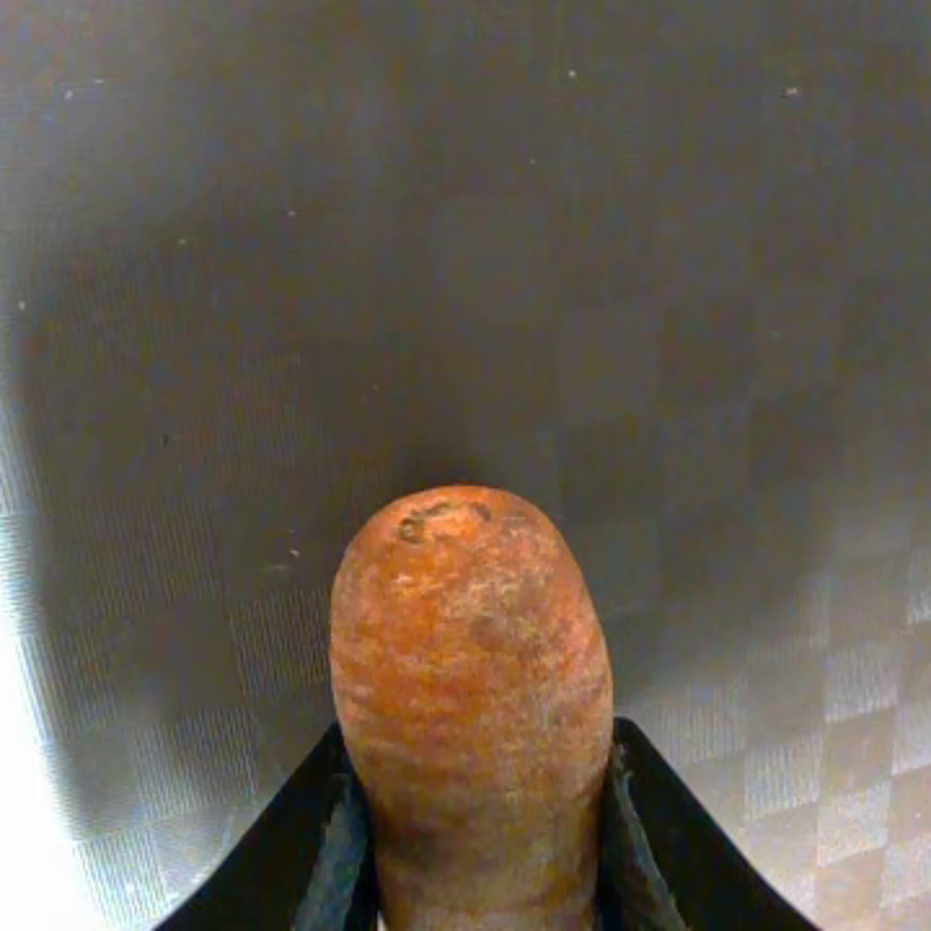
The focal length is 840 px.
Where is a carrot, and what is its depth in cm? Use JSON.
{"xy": [474, 686], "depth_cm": 7.3}
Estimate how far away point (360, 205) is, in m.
0.08
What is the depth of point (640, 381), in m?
0.10
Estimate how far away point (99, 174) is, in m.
0.07
